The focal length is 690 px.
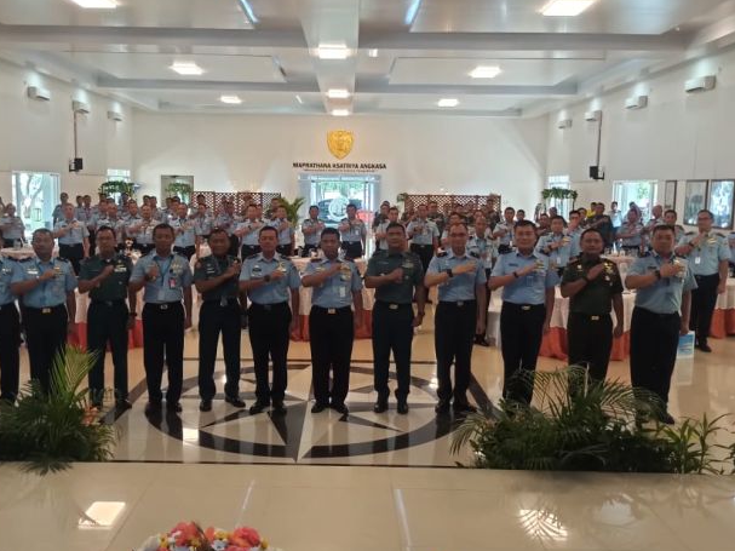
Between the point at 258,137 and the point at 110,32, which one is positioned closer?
the point at 110,32

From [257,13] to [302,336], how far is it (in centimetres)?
556

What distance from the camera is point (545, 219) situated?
10514 millimetres

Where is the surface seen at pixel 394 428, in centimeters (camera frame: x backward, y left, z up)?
(-529, -20, -116)

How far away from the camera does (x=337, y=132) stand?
23.6 meters

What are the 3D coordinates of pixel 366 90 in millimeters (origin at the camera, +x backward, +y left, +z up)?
(-18550, 40, 4971)

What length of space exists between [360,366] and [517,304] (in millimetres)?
2450

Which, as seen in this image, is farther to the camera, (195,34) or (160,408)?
(195,34)

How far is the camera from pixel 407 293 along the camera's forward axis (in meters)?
5.41

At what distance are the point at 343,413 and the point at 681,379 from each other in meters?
3.52

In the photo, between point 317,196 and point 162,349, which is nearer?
point 162,349

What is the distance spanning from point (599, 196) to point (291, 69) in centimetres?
902

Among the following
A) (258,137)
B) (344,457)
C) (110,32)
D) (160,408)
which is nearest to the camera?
(344,457)

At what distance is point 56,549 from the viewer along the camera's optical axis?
2.78m

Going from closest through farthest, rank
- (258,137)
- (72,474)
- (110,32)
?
1. (72,474)
2. (110,32)
3. (258,137)

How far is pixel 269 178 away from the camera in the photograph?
77.4ft

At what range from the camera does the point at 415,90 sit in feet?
61.2

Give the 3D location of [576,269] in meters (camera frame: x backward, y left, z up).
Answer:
(-5.12, -1.53, 0.04)

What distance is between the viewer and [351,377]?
271 inches

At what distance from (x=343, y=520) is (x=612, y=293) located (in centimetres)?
288

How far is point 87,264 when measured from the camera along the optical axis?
210 inches

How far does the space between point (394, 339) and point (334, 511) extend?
2326 millimetres

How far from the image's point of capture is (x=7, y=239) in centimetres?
1149
